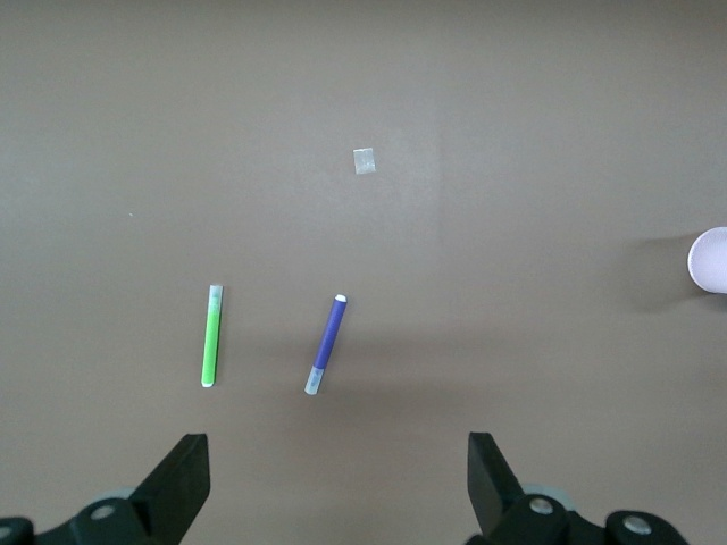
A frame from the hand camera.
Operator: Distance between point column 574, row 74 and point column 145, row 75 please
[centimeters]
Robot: It's about 51.7 centimeters.
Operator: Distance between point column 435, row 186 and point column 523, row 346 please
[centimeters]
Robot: It's about 23.0 centimeters.
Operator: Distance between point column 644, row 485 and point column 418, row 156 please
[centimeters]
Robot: It's about 51.8 centimeters.
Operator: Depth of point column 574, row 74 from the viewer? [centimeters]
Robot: That's 51.8 centimeters.
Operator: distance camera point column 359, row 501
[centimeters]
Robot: Estimated at 58.6 centimeters.
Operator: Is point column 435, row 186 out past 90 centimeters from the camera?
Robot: no
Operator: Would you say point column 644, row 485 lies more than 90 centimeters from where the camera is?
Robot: no
